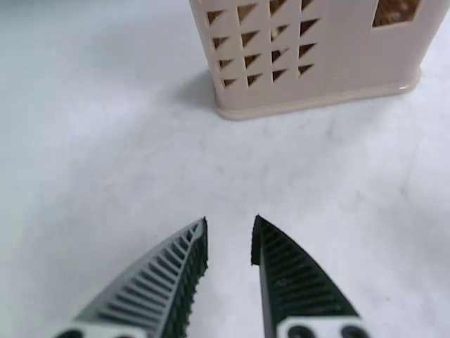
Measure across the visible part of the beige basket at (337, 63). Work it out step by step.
Physical size ≈ 13.1 cm
Edges: (207, 60), (422, 60)
Size in pixels = 422 − 207 = 215 px
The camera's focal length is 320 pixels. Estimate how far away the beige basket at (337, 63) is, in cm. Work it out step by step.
Depth = focal length × physical size / size in pixels = 320 × 13.1 / 215 = 19.5 cm
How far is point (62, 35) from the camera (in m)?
0.309
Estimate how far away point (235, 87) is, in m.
0.196
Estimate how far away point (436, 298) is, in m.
0.149
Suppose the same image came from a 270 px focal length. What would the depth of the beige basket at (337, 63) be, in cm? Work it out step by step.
Depth = focal length × physical size / size in pixels = 270 × 13.1 / 215 = 16.5 cm
